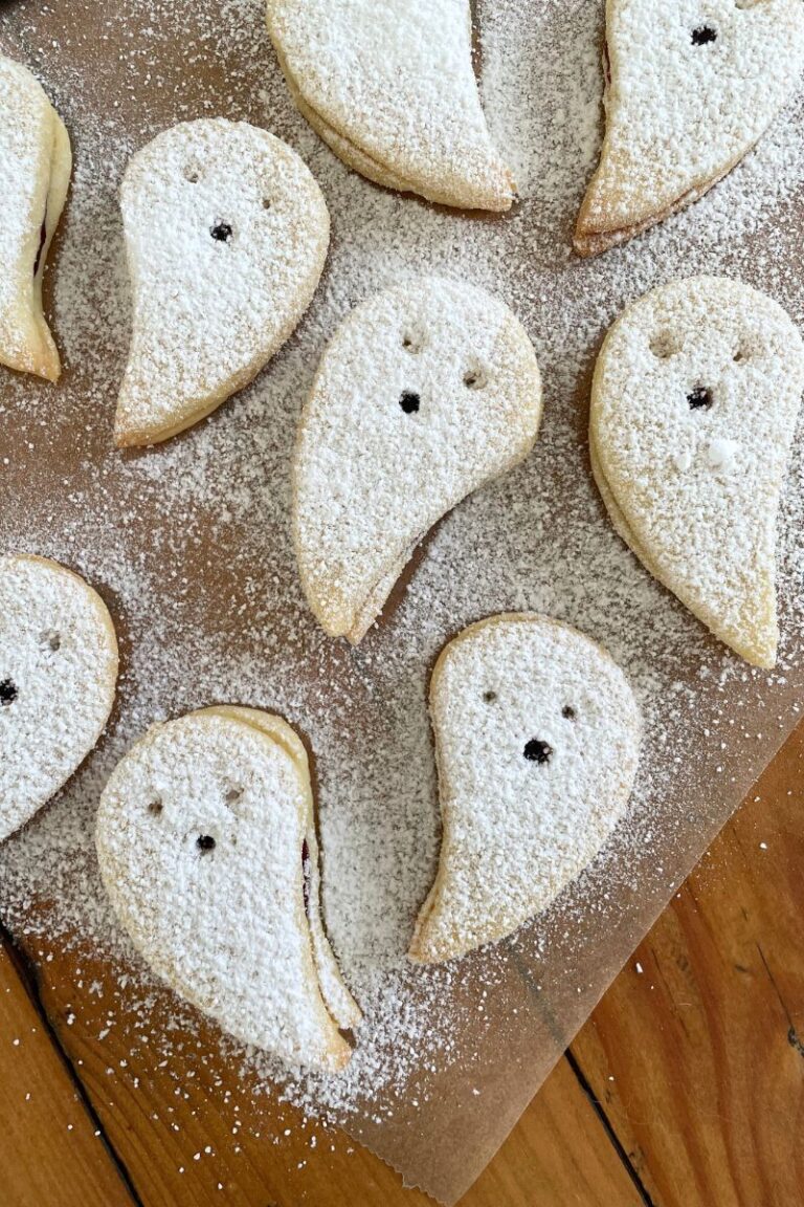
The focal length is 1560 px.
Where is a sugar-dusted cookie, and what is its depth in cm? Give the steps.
Pixel: (405, 437)
Edges: (315, 611), (477, 288)
Size in pixels = √((477 − 315)² + (611 − 288)²) = 361 px
True size ≈ 7.2 cm
Depth = focal length × true size ÷ size in pixels = 1560 × 7.2 ÷ 361 = 31.1 cm
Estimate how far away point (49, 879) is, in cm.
31.5
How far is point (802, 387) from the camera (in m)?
0.314
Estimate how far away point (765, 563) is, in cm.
31.1
